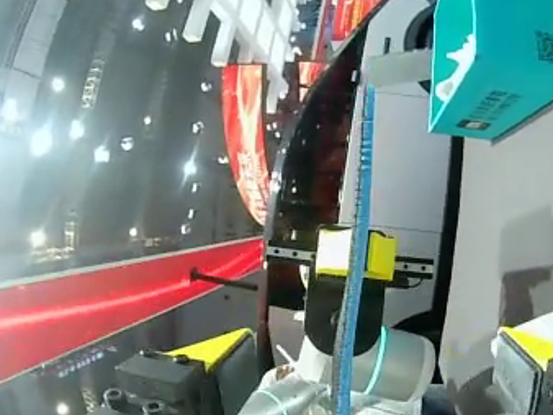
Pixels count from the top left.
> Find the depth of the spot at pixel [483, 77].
1.1 ft
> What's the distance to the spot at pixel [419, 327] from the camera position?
7.7 ft
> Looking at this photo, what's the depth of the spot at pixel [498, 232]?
1.8 ft
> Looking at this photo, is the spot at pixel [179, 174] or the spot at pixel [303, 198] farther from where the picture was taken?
the spot at pixel [179, 174]
